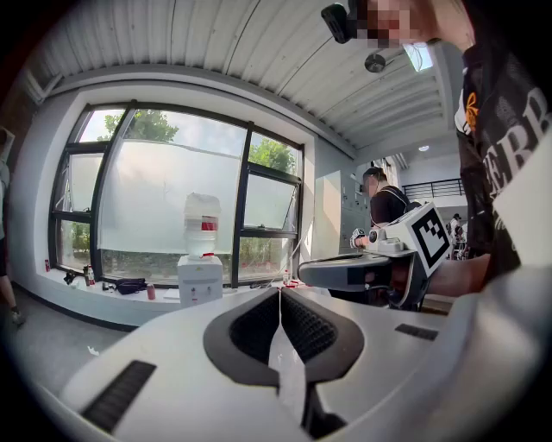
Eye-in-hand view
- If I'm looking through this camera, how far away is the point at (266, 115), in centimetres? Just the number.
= 148.2
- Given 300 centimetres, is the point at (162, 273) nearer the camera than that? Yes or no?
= Yes
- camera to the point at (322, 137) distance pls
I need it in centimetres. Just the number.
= 196.8
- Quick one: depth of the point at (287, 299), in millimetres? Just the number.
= 95
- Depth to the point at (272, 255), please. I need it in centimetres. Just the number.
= 189.1
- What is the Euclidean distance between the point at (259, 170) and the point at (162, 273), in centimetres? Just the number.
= 174.0
